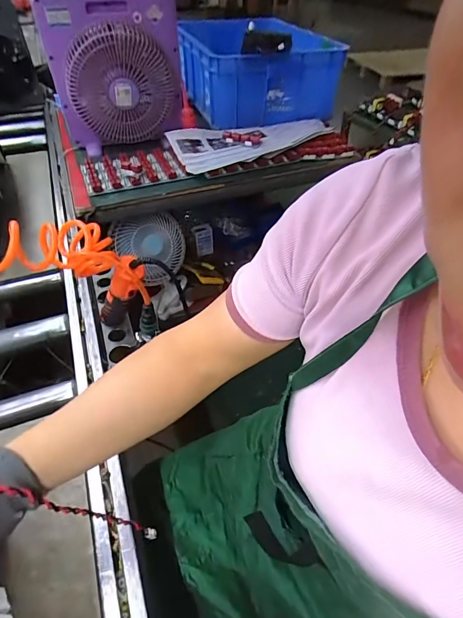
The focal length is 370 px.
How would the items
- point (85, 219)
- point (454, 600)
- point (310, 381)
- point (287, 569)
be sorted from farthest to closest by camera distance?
point (85, 219), point (287, 569), point (310, 381), point (454, 600)

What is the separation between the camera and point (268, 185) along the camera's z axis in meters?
1.008

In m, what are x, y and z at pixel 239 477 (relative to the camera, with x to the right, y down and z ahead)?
(0.012, 0.236, 0.523)

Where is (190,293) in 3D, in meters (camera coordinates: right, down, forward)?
(-0.131, -0.049, 1.180)

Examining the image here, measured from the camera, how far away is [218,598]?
1.473ft

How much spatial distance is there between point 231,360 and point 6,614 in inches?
9.85

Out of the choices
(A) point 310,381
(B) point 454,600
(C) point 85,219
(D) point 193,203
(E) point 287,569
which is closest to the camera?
(B) point 454,600

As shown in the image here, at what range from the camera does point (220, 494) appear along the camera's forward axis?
52.4 cm

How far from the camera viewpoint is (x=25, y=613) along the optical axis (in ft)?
1.177

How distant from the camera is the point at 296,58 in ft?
3.574

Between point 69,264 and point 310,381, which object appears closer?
point 310,381

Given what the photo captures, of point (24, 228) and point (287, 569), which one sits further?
point (24, 228)

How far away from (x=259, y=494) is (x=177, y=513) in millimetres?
134

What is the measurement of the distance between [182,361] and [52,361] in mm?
809

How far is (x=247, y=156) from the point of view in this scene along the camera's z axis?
95.3 cm

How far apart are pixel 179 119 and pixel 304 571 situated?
3.393 ft

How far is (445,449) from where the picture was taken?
0.191 meters

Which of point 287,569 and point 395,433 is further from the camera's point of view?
point 287,569

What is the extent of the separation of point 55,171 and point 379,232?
0.979 metres

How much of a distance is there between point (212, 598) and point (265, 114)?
118.4cm

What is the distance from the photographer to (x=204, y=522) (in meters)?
0.530

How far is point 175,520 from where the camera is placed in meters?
0.536

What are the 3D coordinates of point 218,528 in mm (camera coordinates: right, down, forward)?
(-18, 307, 522)
